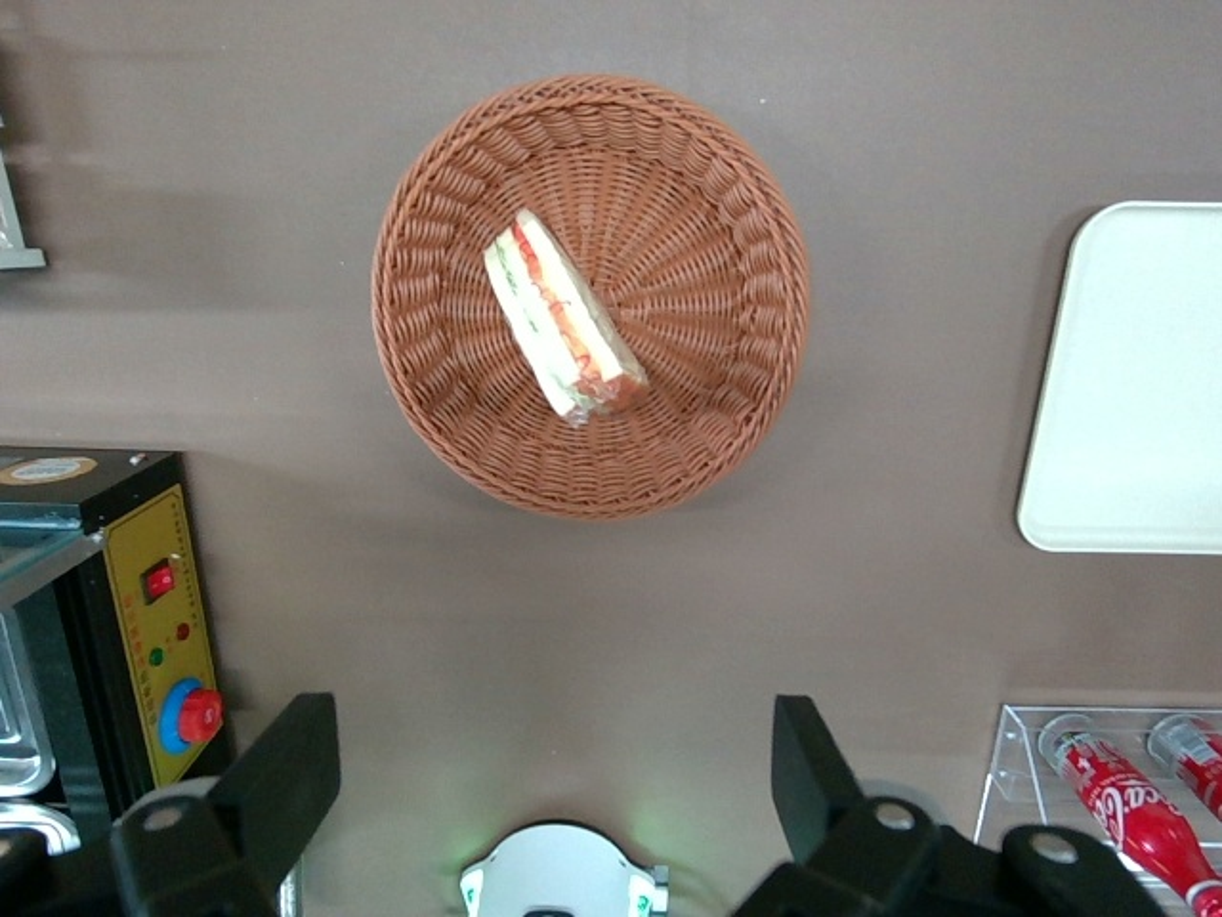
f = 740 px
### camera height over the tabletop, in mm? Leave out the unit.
556

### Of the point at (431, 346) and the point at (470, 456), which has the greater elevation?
point at (470, 456)

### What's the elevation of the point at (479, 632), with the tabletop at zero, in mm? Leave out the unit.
0

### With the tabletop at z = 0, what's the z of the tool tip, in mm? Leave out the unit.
418

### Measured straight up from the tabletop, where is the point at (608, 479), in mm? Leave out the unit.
33

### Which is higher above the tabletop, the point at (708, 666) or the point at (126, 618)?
point at (126, 618)

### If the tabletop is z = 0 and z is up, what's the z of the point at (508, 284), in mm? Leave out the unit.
53

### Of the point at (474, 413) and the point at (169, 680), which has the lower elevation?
point at (474, 413)

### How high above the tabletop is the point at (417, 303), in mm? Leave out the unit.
32

